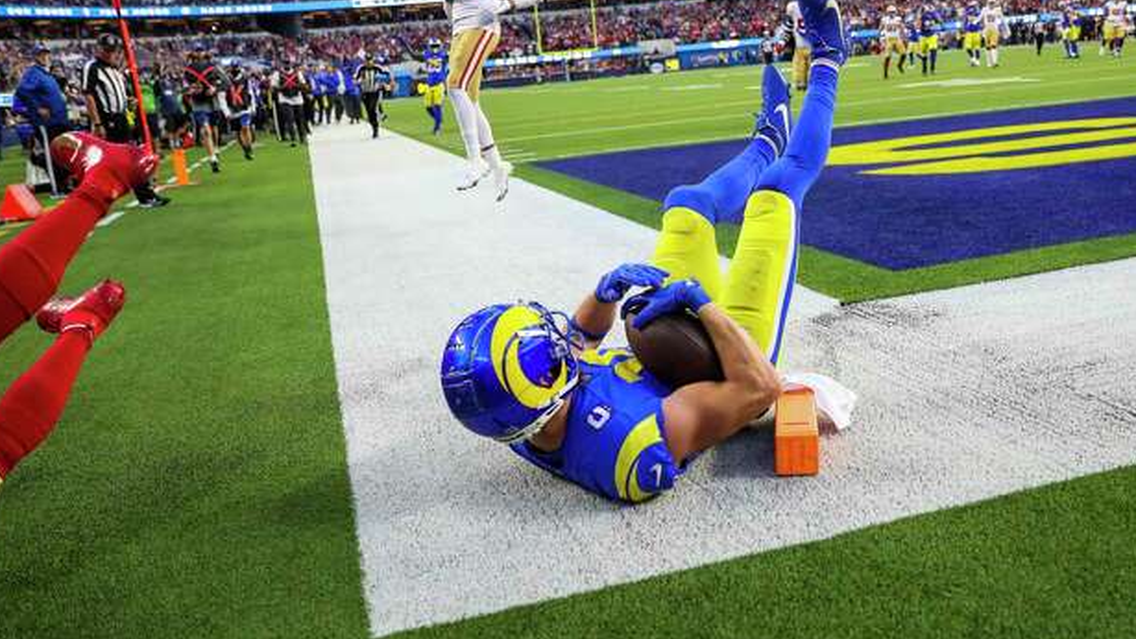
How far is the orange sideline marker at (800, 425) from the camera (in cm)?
273.0
